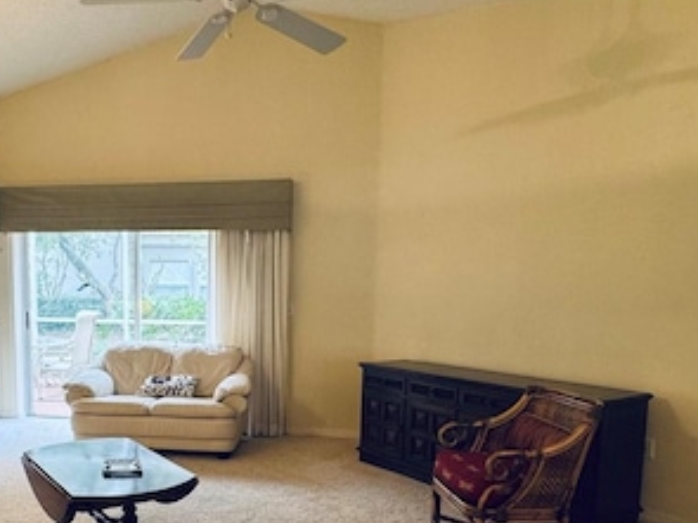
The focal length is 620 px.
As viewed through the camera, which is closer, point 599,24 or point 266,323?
point 599,24

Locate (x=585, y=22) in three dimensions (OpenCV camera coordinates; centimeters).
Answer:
(135, -139, 435)

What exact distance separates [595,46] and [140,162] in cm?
347

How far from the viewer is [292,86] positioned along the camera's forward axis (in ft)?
17.9

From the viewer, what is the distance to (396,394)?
14.9 feet

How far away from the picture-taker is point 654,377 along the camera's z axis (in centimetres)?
389

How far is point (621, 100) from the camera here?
4.17 m

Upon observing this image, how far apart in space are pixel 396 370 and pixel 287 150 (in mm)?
2107

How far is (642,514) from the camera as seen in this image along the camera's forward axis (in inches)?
151

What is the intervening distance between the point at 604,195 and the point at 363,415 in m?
2.13

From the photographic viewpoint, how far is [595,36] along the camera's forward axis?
4303mm

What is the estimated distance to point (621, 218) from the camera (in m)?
4.10

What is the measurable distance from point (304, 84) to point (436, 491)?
3.52 metres

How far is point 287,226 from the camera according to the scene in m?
5.29

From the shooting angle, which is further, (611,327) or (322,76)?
(322,76)

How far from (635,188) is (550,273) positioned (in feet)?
2.20

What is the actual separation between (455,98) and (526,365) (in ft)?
6.55

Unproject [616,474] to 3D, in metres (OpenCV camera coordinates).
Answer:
(1.41, 1.18, 3.59)

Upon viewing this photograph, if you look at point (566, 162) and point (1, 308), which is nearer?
point (566, 162)

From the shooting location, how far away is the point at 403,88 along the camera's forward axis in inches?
208

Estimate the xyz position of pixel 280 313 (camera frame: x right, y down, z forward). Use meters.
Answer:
(-0.62, 0.46, 5.30)
